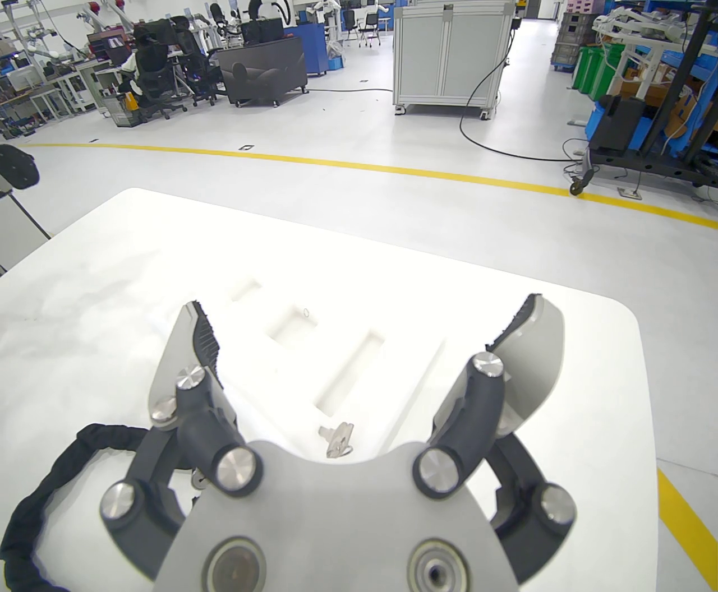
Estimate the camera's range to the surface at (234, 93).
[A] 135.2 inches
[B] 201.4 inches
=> [A]
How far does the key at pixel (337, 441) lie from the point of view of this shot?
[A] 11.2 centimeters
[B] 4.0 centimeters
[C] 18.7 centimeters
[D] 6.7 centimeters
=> [C]
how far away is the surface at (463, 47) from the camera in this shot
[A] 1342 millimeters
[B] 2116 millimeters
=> [B]
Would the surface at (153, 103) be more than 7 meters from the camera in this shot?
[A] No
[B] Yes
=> [A]
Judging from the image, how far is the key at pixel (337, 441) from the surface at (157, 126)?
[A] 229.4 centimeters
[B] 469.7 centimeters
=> [B]
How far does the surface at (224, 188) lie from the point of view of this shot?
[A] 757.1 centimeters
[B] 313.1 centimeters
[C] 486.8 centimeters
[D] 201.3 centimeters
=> [D]
